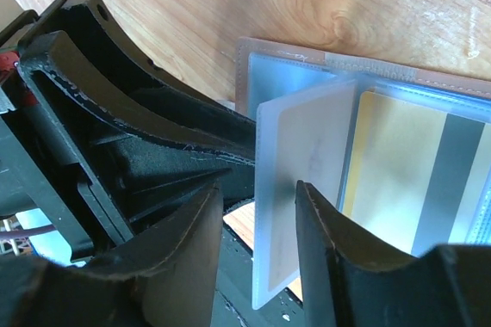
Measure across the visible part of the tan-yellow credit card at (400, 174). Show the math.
Real span ≈ 5.5 cm
Opposite edges: (350, 161), (480, 197)
Apparent span = √((480 − 350)² + (197 − 161)²) = 135 px
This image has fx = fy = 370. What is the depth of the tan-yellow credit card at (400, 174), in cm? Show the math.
Distance = focal length × real span ÷ apparent span = 370 × 5.5 ÷ 135 = 15.1 cm
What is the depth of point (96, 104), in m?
0.122
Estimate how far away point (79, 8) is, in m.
0.148
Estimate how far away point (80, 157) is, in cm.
13.1
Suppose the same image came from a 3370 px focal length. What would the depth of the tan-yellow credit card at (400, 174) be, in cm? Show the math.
Distance = focal length × real span ÷ apparent span = 3370 × 5.5 ÷ 135 = 137.3 cm
